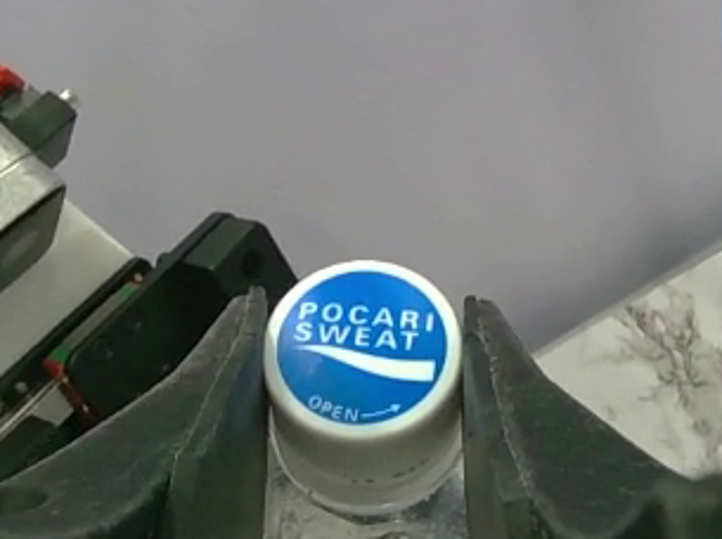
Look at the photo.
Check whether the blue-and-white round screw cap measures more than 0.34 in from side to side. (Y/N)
Y
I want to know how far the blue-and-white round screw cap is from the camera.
4.8 in
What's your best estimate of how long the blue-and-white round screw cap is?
1.3 in
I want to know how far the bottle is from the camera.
4.6 in
